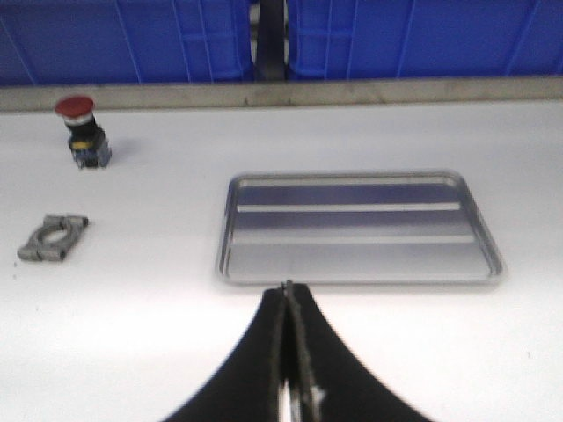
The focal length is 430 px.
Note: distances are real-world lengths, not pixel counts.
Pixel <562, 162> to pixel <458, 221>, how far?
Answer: 0.164 m
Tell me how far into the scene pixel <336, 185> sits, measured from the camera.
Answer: 0.443 m
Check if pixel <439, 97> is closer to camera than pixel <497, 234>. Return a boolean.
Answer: False
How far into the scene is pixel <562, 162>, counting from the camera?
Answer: 0.466 m
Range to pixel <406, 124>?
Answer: 0.532 m
